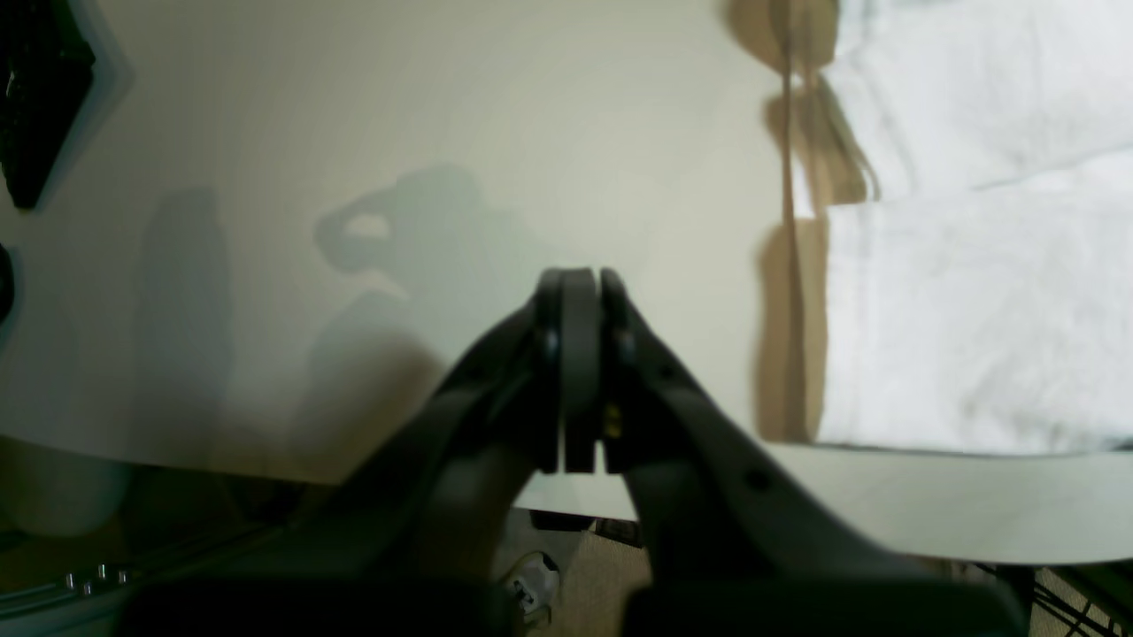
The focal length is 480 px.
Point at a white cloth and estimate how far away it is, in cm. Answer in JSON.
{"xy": [981, 277], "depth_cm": 16.4}
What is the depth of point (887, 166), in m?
0.171
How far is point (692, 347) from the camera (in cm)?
19.5
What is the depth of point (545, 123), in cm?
21.9
